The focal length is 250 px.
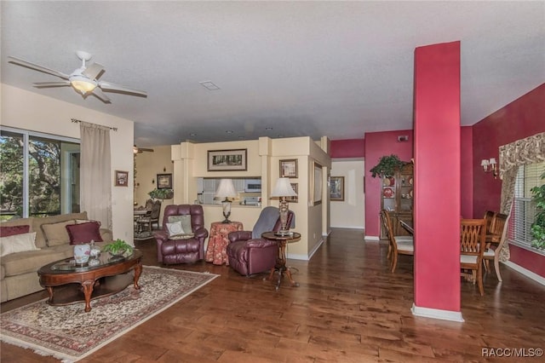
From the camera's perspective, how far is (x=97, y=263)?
304 centimetres

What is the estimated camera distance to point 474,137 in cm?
606

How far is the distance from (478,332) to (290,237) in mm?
2239

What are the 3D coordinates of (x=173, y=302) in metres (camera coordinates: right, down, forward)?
(-1.21, 1.47, 3.10)

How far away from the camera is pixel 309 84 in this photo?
3.80 m

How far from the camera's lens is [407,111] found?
5.10 m

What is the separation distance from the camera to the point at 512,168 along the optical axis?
4.37 m

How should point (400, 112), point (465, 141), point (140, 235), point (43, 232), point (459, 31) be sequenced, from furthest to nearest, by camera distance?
point (140, 235)
point (465, 141)
point (400, 112)
point (43, 232)
point (459, 31)

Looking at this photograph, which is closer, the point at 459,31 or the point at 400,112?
the point at 459,31

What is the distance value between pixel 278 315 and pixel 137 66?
3.46m

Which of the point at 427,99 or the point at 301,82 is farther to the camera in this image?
the point at 301,82

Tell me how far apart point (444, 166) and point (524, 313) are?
1933 millimetres

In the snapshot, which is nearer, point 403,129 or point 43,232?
point 43,232

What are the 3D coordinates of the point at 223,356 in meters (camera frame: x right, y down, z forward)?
(-0.41, 1.47, 2.14)

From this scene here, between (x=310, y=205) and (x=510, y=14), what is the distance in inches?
156

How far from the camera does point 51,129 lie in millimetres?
4461

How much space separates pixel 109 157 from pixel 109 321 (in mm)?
3761

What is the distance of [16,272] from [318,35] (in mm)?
4611

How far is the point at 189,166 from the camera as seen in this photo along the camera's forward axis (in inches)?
239

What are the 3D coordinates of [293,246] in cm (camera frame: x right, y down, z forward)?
(43, 134, 523)

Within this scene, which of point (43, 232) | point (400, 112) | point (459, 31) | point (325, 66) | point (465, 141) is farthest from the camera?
point (465, 141)

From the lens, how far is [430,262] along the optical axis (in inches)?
108

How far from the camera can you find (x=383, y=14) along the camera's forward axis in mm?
2221
